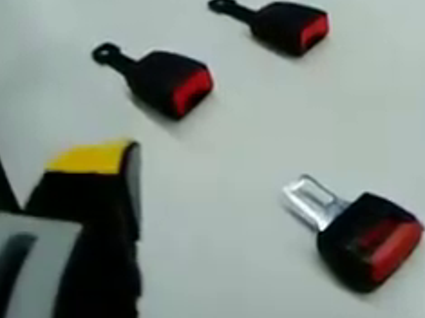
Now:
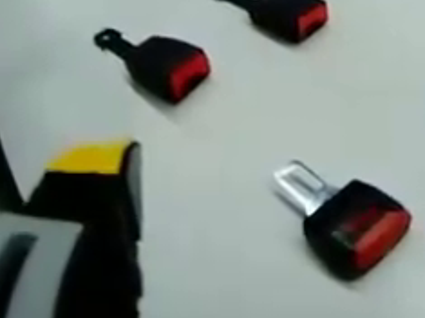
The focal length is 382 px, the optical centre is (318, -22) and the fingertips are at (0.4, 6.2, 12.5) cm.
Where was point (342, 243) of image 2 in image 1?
[356, 256]
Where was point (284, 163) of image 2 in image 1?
[294, 178]
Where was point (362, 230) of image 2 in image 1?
[376, 243]
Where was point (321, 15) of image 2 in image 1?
[322, 27]
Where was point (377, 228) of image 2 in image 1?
[391, 240]
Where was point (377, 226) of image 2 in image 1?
[391, 239]
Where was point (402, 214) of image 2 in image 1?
[415, 225]
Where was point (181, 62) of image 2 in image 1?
[184, 78]
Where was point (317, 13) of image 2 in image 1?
[318, 25]
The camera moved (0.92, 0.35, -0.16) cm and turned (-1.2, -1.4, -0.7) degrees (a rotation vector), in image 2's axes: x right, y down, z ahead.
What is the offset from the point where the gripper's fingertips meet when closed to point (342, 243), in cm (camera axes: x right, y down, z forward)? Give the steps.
In image 1: (356, 256)
Lens distortion: too large to triangulate
Estimated depth ~ 16.6 cm
Right of the camera ~ 1.3 cm
Down from the camera ~ 14.0 cm
Offset = (right, down, depth) - fingertips = (1.3, 14.0, 16.6) - (0.4, 6.2, 12.5) = (0.9, 7.8, 4.1) cm
Between the fingers? no
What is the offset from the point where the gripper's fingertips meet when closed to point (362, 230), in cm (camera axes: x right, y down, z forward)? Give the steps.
In image 1: (376, 243)
Lens distortion: too large to triangulate
Estimated depth ~ 17.0 cm
Right of the camera ~ 2.4 cm
Down from the camera ~ 13.4 cm
Offset = (right, down, depth) - fingertips = (2.4, 13.4, 17.0) - (0.4, 6.2, 12.5) = (2.0, 7.2, 4.5) cm
Between the fingers? no
